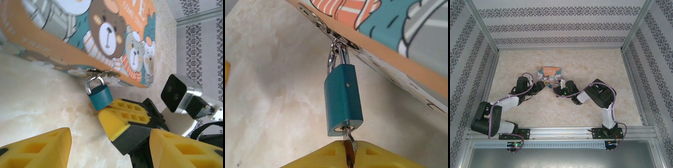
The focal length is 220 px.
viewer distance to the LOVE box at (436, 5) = 1.6 inches
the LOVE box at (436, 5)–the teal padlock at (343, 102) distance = 2.0 inches
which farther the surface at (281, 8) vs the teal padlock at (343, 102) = The surface at (281, 8)
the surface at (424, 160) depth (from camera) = 3.9 inches
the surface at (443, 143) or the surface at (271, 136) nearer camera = The surface at (443, 143)
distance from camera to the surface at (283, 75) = 8.3 inches
